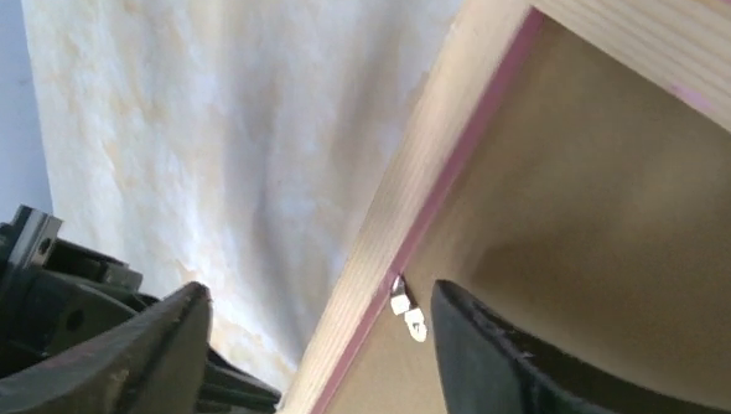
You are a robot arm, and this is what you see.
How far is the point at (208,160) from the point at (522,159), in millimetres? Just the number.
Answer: 179
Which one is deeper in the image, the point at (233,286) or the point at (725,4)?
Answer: point at (233,286)
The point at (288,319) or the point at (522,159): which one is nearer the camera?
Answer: point at (522,159)
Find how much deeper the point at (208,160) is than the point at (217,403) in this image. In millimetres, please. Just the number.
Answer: 60
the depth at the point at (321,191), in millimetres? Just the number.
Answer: 206
